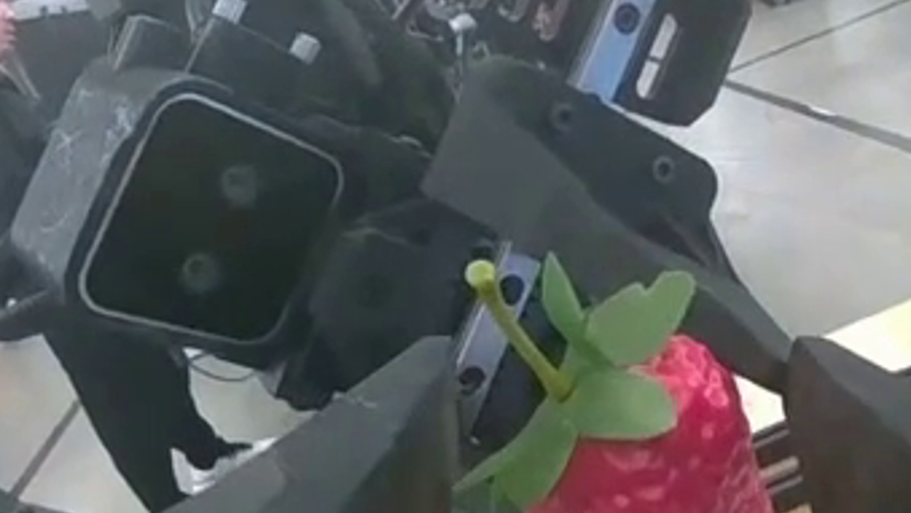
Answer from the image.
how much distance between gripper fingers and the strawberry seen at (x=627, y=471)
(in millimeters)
11 mm.
